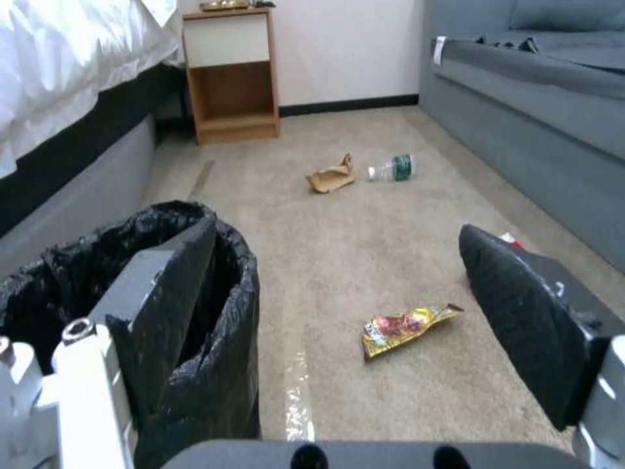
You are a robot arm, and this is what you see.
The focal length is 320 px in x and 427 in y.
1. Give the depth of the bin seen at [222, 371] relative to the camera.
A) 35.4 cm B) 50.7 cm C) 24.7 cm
C) 24.7 cm
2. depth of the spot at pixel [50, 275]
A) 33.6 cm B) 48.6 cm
A) 33.6 cm
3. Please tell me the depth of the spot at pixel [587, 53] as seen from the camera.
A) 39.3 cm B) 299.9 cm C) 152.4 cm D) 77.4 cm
D) 77.4 cm
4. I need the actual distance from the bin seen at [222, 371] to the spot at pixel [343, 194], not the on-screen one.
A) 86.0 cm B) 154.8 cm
A) 86.0 cm
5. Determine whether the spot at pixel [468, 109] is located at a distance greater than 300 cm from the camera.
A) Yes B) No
B) No
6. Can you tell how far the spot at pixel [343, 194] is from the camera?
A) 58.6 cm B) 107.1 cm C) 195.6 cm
B) 107.1 cm
